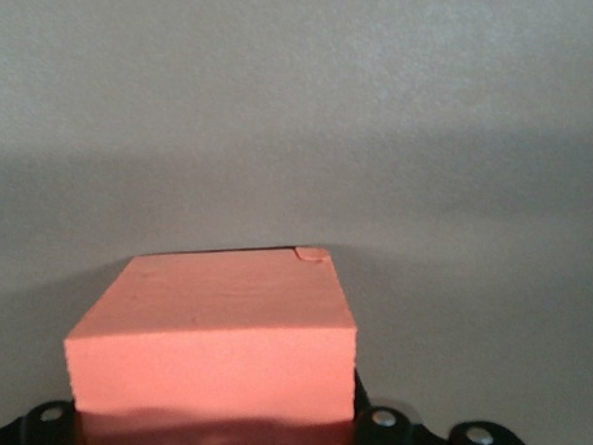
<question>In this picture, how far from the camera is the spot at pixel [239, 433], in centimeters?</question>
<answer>About 11.2 cm</answer>
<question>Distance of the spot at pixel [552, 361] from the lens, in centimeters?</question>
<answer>About 19.2 cm</answer>
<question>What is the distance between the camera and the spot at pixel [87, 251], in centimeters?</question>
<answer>About 15.7 cm</answer>
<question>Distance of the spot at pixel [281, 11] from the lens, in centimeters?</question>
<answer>About 15.2 cm</answer>
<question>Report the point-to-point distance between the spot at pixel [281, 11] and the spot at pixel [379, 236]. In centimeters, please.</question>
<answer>About 7.9 cm</answer>
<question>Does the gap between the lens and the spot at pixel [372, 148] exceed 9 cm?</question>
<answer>Yes</answer>
